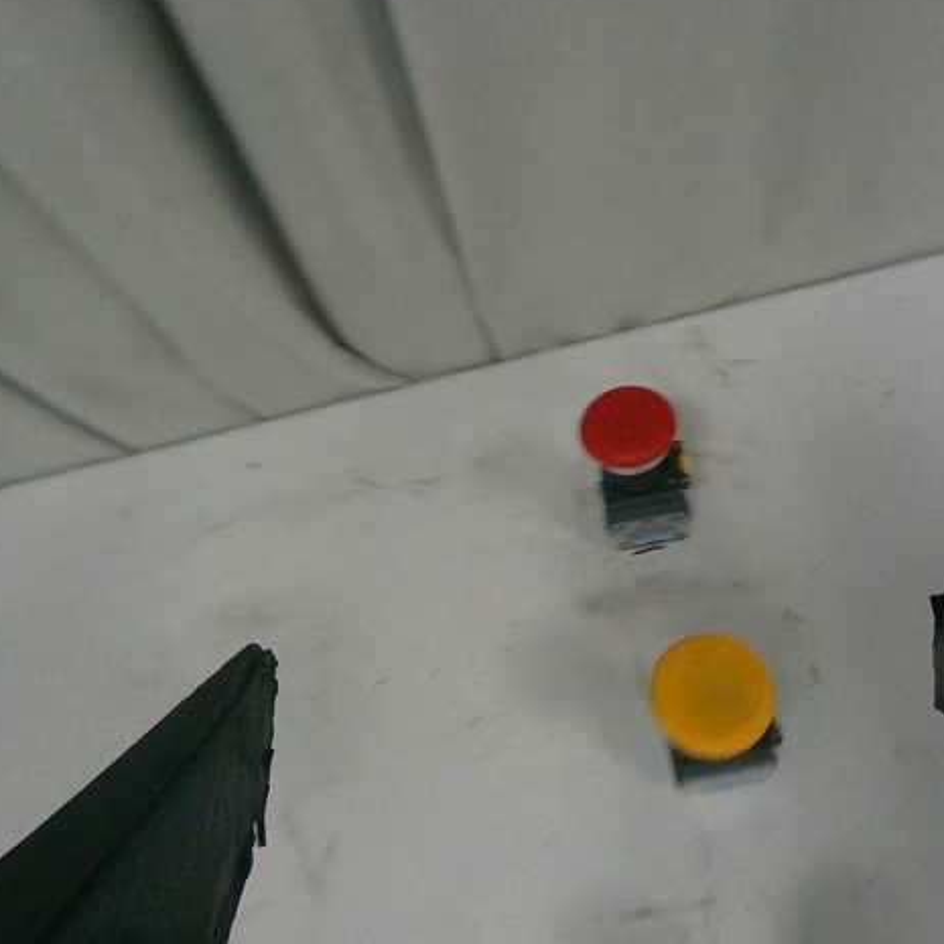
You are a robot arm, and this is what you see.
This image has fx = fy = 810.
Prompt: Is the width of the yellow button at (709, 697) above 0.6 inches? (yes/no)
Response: Yes.

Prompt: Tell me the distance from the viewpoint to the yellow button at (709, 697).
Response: About 24.6 centimeters from the camera.

